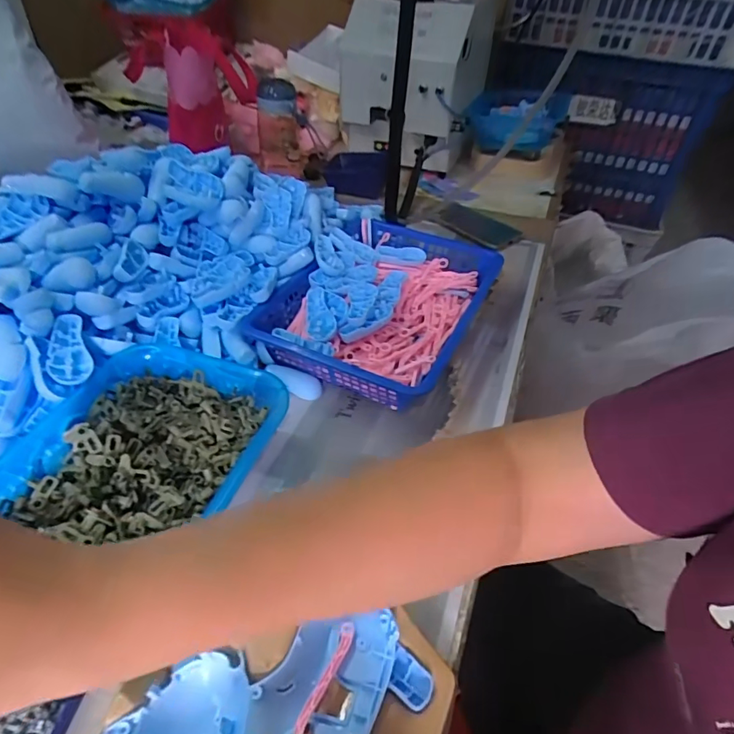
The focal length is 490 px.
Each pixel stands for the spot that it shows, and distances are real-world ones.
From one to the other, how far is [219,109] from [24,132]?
30.4cm

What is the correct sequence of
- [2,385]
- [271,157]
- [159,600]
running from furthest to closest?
[271,157] → [2,385] → [159,600]

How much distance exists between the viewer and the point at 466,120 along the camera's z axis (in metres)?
0.885

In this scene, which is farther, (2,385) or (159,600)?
(2,385)

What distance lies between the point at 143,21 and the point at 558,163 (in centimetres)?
93.9

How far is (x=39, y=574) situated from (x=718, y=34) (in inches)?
62.98

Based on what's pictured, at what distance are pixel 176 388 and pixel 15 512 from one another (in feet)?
0.517

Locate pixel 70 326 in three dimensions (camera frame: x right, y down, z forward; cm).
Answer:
(-27.9, -3.8, 45.8)

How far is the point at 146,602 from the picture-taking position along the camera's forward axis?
0.158 meters

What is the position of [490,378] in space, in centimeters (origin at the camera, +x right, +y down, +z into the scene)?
(14.2, 1.3, 56.2)

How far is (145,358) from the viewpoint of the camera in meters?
0.479

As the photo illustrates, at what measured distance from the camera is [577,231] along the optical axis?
1243mm

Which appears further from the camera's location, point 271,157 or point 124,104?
point 124,104

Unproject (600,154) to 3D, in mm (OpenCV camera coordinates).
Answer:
(660, -601, 1381)

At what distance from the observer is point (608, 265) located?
1.314 m

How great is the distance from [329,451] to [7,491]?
0.258m

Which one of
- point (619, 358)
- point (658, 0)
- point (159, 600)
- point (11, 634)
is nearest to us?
point (11, 634)

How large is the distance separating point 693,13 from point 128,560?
5.089ft

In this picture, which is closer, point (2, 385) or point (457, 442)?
point (457, 442)

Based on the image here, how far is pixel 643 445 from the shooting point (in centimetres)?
22.6

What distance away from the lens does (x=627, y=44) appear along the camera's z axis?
118.5cm

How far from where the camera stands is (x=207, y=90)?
81.5cm

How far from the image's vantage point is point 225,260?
574 millimetres
